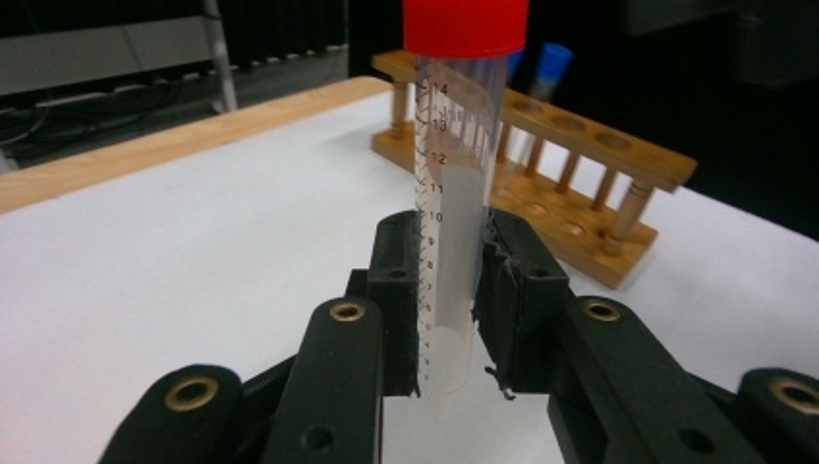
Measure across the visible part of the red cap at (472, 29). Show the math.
Real size ≈ 1.9 cm
Edge pixels: (404, 29), (526, 29)
Size in pixels = 526 - 404 = 122 px
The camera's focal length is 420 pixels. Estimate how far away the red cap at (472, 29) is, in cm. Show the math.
Distance from the camera = focal length * real size / size in pixels = 420 * 1.9 / 122 = 6.5 cm
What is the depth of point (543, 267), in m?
0.08
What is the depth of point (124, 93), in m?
1.81
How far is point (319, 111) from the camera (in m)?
0.49
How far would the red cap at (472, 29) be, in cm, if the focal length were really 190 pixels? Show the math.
Distance from the camera = focal length * real size / size in pixels = 190 * 1.9 / 122 = 3.0 cm
